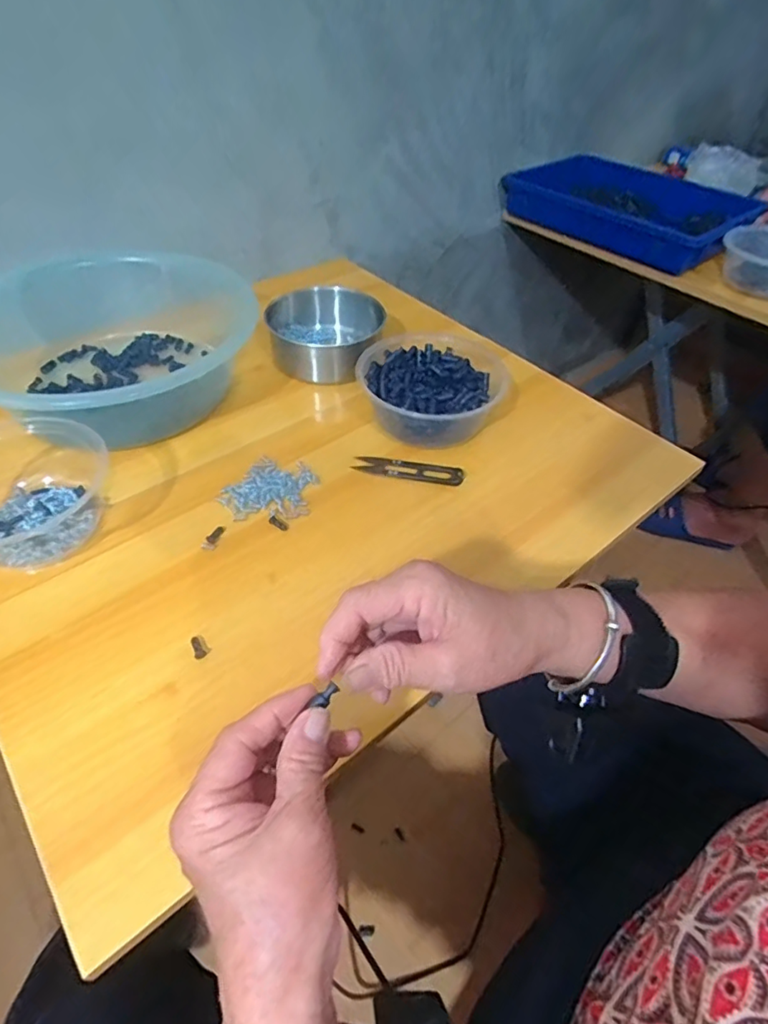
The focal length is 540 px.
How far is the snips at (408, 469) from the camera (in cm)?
49.0
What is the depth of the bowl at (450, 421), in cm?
53.0
